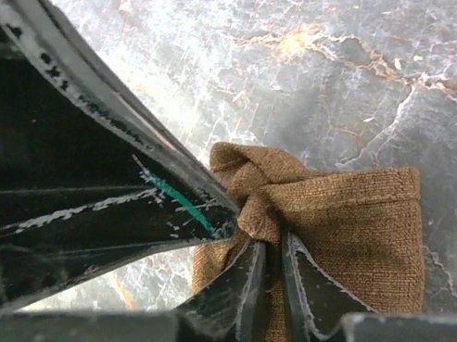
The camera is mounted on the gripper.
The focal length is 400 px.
Which way is the plain brown soft-cloth napkin at (350, 210) from the fingertips, left or right, and how far?
(a) left: 24 millimeters (b) right: 24 millimeters
b
